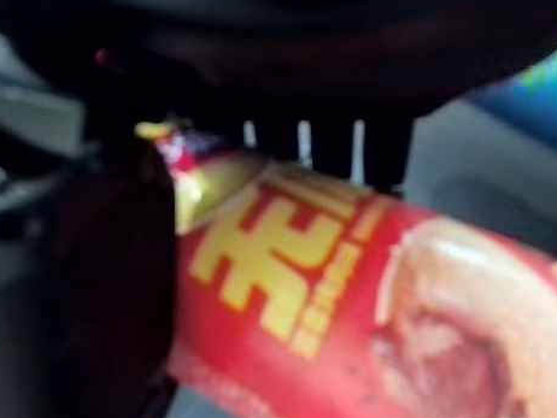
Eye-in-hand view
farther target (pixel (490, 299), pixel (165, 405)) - pixel (165, 405)
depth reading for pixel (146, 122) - 0.067 m
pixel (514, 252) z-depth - 0.072 m
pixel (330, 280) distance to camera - 0.074 m
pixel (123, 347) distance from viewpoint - 0.071 m
